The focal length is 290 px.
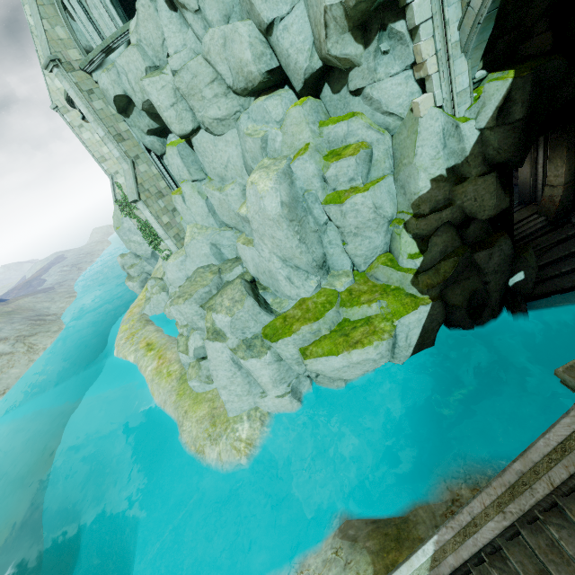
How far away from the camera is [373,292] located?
11.2m

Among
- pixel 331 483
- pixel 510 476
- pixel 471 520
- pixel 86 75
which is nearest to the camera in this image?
pixel 510 476

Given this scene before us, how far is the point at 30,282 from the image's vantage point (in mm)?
53562

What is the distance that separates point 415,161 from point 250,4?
7089mm

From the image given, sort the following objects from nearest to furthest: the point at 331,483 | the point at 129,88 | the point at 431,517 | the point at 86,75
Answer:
the point at 431,517, the point at 331,483, the point at 129,88, the point at 86,75

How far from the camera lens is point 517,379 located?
9859 mm

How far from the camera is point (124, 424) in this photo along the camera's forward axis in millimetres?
17297

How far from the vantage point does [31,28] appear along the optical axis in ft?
55.1

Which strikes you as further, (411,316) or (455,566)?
(411,316)

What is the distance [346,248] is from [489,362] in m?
6.82

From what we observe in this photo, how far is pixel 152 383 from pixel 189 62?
16322 millimetres

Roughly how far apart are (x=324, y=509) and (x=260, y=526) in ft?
7.50

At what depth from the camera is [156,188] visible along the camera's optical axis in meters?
16.7

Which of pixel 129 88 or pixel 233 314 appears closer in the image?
pixel 233 314

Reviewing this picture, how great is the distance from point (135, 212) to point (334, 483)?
883 inches

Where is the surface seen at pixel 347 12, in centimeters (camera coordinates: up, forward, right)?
(735, 767, 159)

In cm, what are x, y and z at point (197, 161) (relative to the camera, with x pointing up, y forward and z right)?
(658, 1499, -471)

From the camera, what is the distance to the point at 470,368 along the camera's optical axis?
10828 millimetres

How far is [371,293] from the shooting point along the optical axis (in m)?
11.2

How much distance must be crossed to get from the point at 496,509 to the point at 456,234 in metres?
7.99

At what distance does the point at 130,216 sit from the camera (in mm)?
22406

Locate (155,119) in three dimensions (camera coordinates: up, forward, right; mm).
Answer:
(8583, 14648, -6706)

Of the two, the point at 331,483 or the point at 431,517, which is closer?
the point at 431,517
